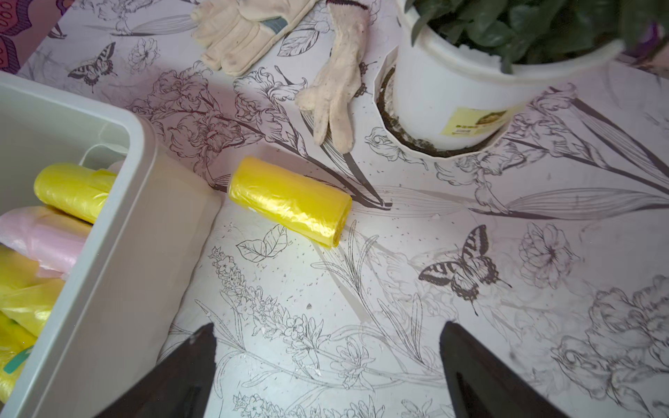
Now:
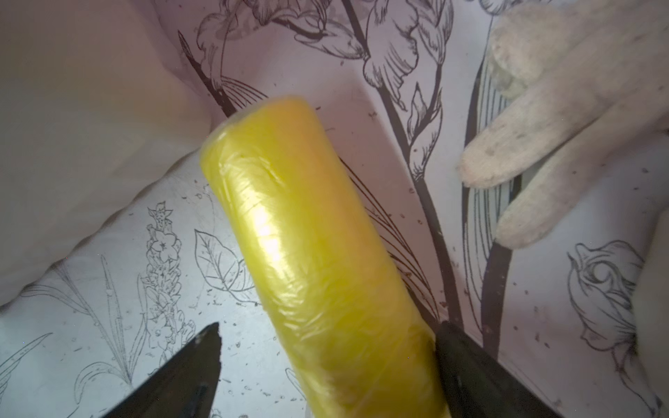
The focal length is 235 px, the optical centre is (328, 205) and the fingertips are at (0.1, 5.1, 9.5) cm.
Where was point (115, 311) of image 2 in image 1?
[216, 320]
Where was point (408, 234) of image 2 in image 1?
[316, 175]
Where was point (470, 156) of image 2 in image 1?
[315, 138]
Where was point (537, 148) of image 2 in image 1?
[325, 121]
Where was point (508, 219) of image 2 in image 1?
[335, 144]
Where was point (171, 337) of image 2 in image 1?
[253, 303]
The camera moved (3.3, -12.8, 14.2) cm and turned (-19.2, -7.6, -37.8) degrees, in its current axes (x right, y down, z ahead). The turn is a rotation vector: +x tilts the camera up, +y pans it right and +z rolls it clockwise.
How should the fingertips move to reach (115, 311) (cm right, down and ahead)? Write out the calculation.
Match in image 1: (216, 320)
Lens distortion: small
Without the rotation = (216, 320) rotated by (19.2, 7.6, 37.8) degrees = (237, 163)
Shift in y = 163 - 311 = -148 px
Pixels from centre = 163 - 205 = -42 px
Depth = (focal length * move down - pixels from centre * move ahead) / shift = (235 * (-12.8) - (-42) * 14.2) / (-148) = (-3008 - (-596.4)) / (-148) = -2411.6 / (-148) = 16.3 cm
Right of the camera: about -14.8 cm
Down from the camera: about 6.9 cm
From the fingertips = (right, down, depth) - fingertips = (-14.8, 6.9, 16.3) - (0.1, 5.1, 9.5) = (-14.9, 1.8, 6.8) cm
Between the fingers? no
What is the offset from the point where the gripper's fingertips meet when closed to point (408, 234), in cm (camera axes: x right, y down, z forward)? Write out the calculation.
Match in image 1: (316, 175)
Lens distortion: small
Without the rotation = (316, 175) rotated by (19.2, 7.6, 37.8) degrees = (396, 103)
Shift in y = 103 - 234 = -131 px
Pixels from centre = 103 - 205 = -102 px
Depth = (focal length * move down - pixels from centre * move ahead) / shift = (235 * (-12.8) - (-102) * 14.2) / (-131) = (-3008 - (-1448.4)) / (-131) = -1559.6 / (-131) = 11.9 cm
Right of the camera = (x - centre x) * depth / focal length = (408 - 328) * 11.9 / 235 = 4.1 cm
Down from the camera = (y - centre y) * depth / focal length = (234 - 205) * 11.9 / 235 = 1.5 cm
From the fingertips = (right, down, depth) - fingertips = (4.1, 1.5, 11.9) - (0.1, 5.1, 9.5) = (4.0, -3.6, 2.4) cm
Between the fingers? no
